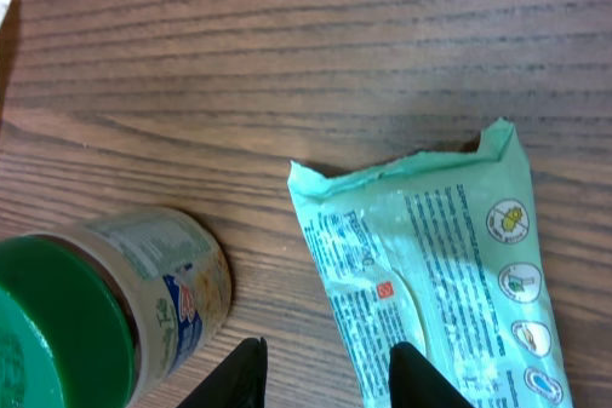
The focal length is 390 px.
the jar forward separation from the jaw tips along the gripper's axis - 1.4 centimeters.
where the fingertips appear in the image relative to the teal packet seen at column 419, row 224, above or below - Below.
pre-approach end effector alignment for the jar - 6.5 centimeters to the left, then 0.6 centimeters up.
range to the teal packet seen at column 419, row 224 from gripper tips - 5.1 centimeters.
